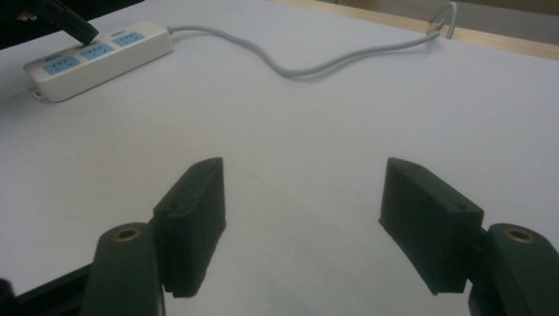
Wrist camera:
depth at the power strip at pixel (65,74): 316 mm.
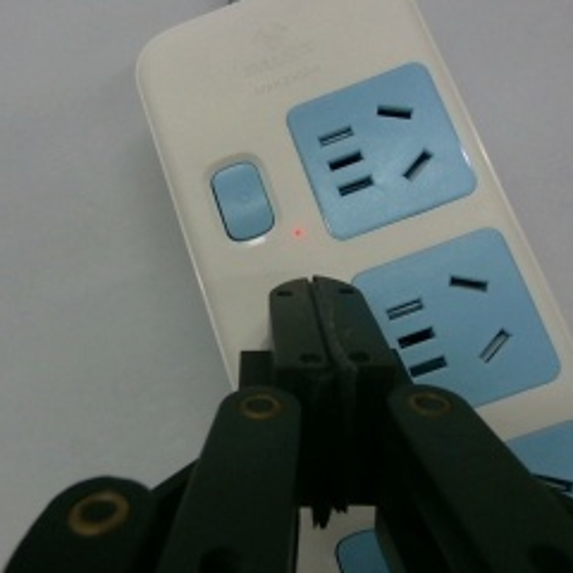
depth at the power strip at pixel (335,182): 117 mm.
